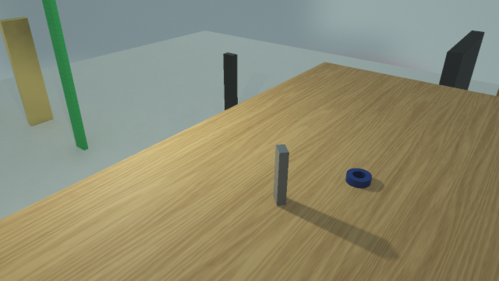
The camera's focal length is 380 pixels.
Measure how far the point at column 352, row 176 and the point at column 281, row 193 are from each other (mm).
About 202mm.
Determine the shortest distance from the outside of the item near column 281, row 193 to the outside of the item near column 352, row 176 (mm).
About 172mm.
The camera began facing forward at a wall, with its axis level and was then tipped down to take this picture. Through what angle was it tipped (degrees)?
About 28°.
